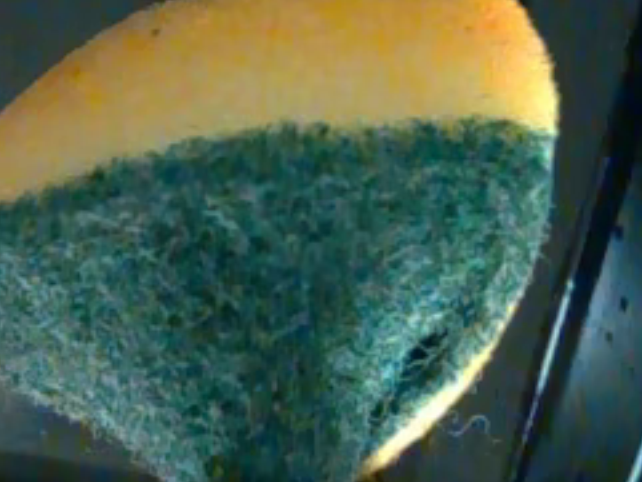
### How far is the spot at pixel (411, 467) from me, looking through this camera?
about 23.2 cm

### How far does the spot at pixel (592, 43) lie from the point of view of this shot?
about 17.4 cm

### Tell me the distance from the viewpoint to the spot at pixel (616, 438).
about 21.2 cm

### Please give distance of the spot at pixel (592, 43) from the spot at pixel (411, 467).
about 11.9 cm

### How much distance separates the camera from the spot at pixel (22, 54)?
about 18.8 cm

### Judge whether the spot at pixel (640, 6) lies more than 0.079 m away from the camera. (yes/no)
yes

